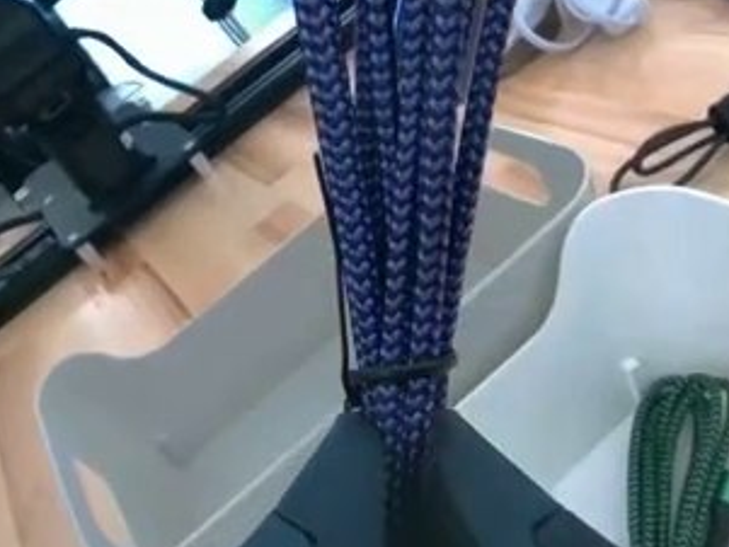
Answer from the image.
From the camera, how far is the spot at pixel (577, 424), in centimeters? 25.3 cm
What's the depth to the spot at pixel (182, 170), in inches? 23.1 in
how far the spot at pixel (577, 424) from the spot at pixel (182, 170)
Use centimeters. 41.0 cm
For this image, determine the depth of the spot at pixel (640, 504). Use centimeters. 22.7 cm
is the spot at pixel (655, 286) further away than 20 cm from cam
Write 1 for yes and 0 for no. 1
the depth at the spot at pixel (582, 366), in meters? 0.245 m
